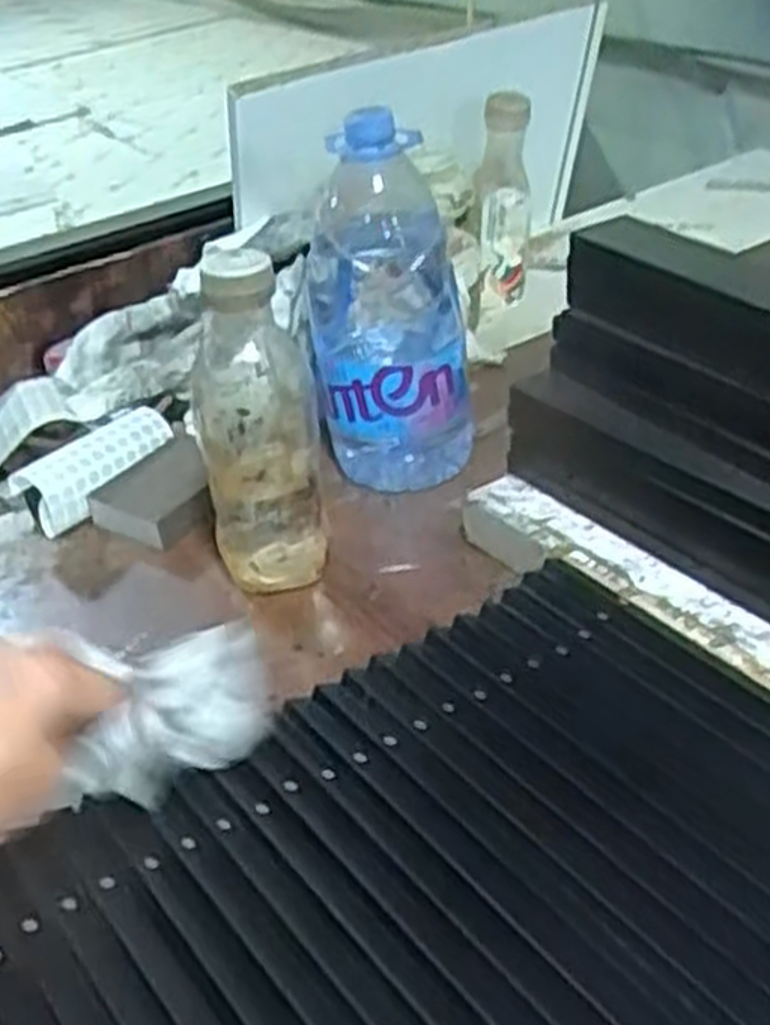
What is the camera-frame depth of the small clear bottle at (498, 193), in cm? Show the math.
Opposite edges: (503, 90), (500, 307)
True span parallel to the image plane: about 19.5 cm
Apparent span = sqrt((503 - 500)^2 + (307 - 90)^2) = 217 px
Focal length: about 1110 px
Distance from the camera = focal length * true span / apparent span = 1110 * 19.5 / 217 = 99.7 cm
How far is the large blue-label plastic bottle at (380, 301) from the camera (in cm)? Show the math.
Opposite edges: (356, 109), (409, 491)
True span parallel to the image plane: about 26.1 cm
Apparent span = sqrt((409 - 356)^2 + (491 - 109)^2) = 386 px
Distance from the camera = focal length * true span / apparent span = 1110 * 26.1 / 386 = 75.1 cm
